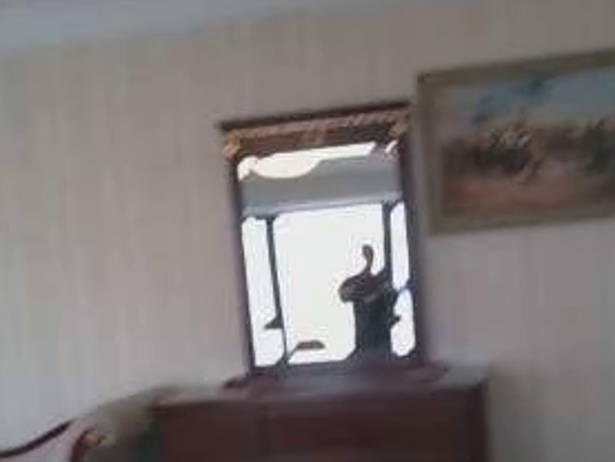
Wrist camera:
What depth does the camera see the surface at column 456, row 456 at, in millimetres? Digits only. 2778
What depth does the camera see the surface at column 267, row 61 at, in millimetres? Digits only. 3470
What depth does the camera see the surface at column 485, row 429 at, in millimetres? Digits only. 2764
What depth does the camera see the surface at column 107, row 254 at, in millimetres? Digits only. 3596
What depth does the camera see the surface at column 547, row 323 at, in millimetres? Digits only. 3197
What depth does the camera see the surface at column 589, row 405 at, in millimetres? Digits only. 3150
